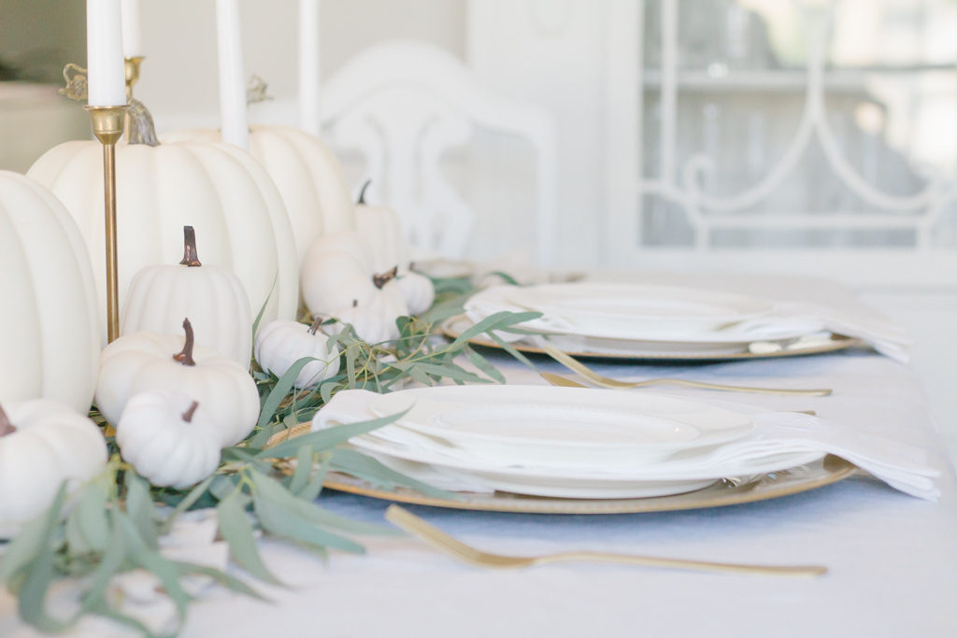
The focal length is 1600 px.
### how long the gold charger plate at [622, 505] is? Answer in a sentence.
Judging from the image, the gold charger plate at [622, 505] is about 27.9 centimeters long.

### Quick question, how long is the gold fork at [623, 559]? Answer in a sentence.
At its longest, the gold fork at [623, 559] measures roughly 21.6 centimeters.

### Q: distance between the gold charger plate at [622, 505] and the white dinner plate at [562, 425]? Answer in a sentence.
Measured point to point, the gold charger plate at [622, 505] and the white dinner plate at [562, 425] are 15.1 centimeters apart.

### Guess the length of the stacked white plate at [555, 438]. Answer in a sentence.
The object referred to as the stacked white plate at [555, 438] is roughly 27.7 centimeters long.

